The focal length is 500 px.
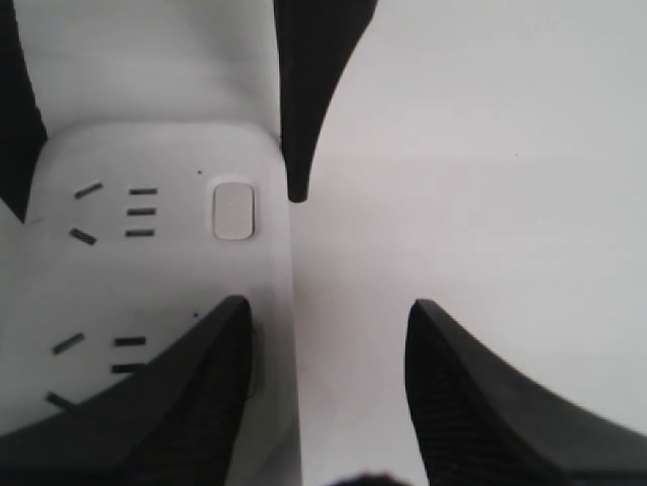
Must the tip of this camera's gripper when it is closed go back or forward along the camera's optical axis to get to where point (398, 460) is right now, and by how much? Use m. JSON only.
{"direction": "forward", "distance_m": 0.024}

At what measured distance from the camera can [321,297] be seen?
6.26 inches

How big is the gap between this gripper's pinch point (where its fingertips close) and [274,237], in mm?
38

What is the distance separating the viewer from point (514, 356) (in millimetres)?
159

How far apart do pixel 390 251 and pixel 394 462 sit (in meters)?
0.063

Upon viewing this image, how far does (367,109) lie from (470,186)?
4.7cm

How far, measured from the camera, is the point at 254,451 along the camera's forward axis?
0.384 ft

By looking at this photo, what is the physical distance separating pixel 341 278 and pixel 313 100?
0.198 feet

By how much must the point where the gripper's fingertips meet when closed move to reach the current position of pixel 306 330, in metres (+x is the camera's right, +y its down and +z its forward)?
(-0.007, -0.001, 0.034)

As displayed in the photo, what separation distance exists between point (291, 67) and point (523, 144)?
108mm

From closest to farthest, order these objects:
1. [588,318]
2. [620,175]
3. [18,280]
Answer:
[18,280]
[588,318]
[620,175]

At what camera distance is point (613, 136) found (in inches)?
7.71

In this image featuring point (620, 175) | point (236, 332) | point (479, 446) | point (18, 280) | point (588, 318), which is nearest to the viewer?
point (479, 446)

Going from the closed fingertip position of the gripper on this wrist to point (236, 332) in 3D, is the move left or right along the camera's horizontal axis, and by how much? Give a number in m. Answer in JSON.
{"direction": "left", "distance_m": 0.018}

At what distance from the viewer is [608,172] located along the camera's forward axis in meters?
0.189

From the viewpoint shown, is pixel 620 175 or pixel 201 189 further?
pixel 620 175

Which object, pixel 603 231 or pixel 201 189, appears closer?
pixel 201 189

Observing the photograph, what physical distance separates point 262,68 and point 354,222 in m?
0.070

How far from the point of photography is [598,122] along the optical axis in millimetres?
197

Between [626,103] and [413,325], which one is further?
[626,103]

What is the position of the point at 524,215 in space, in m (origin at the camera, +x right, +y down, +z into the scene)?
(0.072, -0.003, 0.179)

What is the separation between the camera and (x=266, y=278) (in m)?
0.133

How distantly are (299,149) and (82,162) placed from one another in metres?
0.060

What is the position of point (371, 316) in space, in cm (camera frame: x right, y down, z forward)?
(1.5, 3.0, 15.9)

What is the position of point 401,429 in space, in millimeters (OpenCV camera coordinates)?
(23, 61, 147)

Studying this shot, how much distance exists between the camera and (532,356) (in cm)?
16.0

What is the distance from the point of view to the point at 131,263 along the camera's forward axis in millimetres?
129
